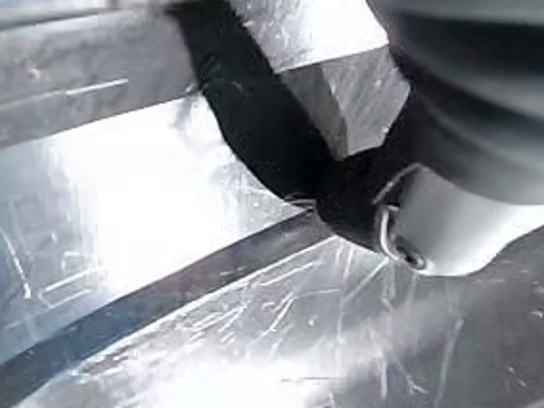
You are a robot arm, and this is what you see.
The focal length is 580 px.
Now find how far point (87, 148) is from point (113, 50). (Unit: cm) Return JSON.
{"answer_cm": 1.7}
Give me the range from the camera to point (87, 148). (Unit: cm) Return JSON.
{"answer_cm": 9.1}
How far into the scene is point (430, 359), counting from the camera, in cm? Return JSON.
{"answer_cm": 14.9}
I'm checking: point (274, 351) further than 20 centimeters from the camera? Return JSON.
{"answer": false}
